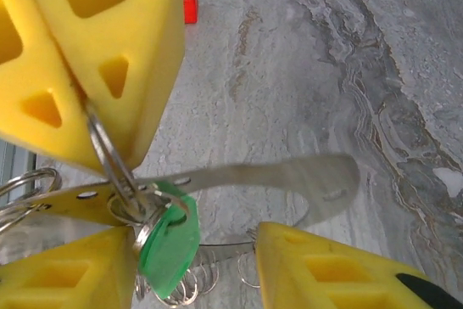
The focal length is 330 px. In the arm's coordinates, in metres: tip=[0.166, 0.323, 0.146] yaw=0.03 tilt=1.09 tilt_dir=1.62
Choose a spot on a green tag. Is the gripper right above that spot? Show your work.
Green tag: pixel (170, 250)
Where the gripper would land: (198, 253)
Offset right in the image ≈ -0.008 m
Offset up in the image ≈ -0.001 m
Image right, in the arm's axes = (cos(yaw), sin(yaw)) = (cos(0.03), sin(0.03)) = (1.000, 0.030)
Image up, in the arm's axes = (-sin(yaw), cos(yaw)) = (-0.030, 1.000)
Move = offset right × image right + offset up × image up = -0.008 × (1.000, 0.030) + (-0.001) × (-0.030, 1.000) = (-0.008, -0.001) m
Goal = tip + move = (0.166, 0.323) + (-0.008, -0.001) = (0.158, 0.322) m
Length of the move = √((-0.008)² + (-0.001)²) = 0.008 m
Lined up (within 0.02 m)? 0.008 < 0.02, so yes
